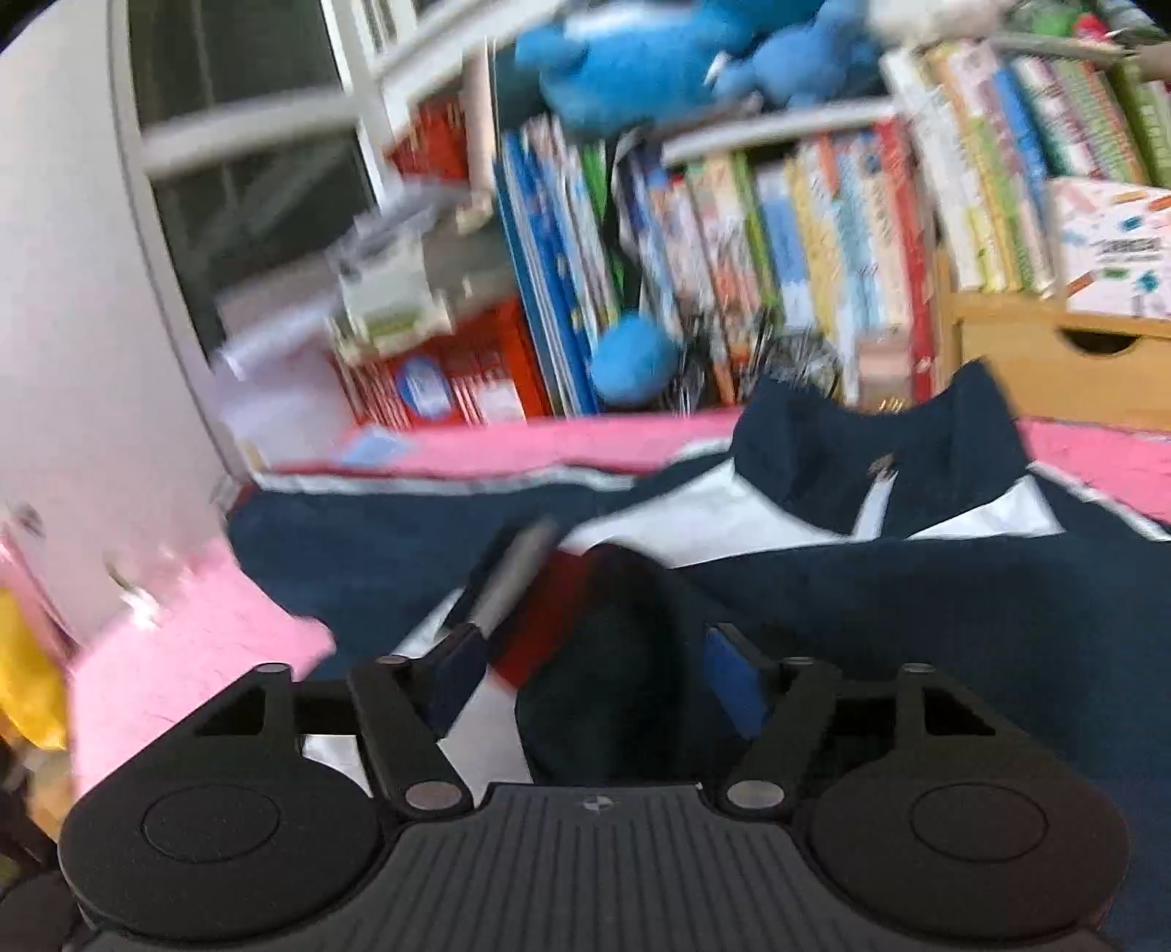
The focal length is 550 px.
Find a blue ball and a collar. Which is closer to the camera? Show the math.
Blue ball: pixel (636, 358), depth ≈ 43.4 cm
Collar: pixel (814, 454), depth ≈ 31.5 cm
Compare the depths: 31.5 < 43.4
Closer: collar
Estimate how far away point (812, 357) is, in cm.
41.6
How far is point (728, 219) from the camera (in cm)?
39.4
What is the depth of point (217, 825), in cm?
4.2
